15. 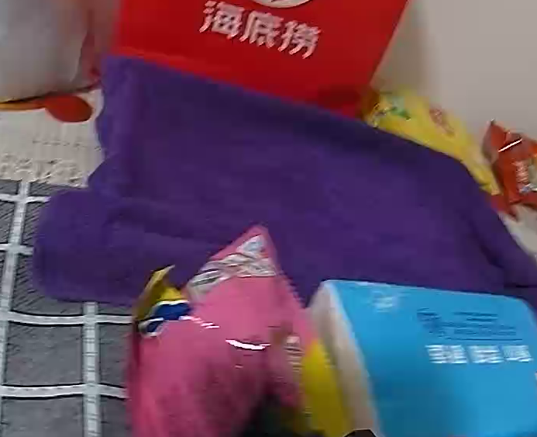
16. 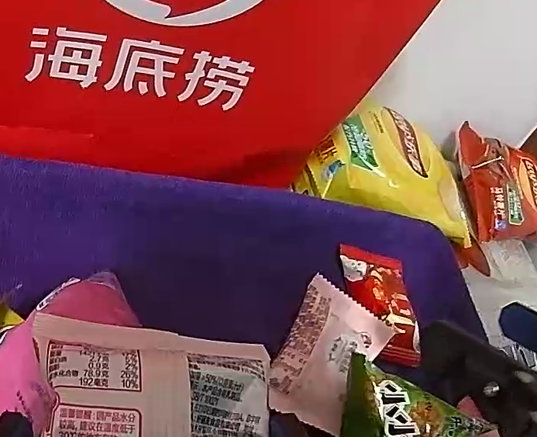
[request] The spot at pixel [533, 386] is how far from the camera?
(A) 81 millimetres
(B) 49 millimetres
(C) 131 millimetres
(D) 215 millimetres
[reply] C
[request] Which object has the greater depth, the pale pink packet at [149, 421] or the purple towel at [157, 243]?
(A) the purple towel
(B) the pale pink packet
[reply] A
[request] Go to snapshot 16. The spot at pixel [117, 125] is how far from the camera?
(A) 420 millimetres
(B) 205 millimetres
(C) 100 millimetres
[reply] B
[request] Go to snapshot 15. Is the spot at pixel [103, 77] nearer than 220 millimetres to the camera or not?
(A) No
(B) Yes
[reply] A
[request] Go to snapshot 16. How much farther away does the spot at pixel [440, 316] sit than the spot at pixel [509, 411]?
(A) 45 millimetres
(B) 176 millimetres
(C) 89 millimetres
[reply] B
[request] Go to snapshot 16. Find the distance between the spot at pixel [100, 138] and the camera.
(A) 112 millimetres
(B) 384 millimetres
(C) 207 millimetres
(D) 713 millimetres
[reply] C
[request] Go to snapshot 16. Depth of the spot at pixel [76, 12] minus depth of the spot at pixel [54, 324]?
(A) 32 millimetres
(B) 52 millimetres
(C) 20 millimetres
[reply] B
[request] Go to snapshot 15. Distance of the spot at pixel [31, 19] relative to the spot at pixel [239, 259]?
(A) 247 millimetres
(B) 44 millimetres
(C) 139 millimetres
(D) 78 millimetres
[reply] A
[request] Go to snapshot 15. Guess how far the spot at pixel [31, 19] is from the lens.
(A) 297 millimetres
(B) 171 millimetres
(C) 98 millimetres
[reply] A
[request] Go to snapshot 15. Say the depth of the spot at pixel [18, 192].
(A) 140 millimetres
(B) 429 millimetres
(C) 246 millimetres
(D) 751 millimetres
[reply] C
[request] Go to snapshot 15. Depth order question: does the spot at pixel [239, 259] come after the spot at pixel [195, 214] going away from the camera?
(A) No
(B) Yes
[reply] A
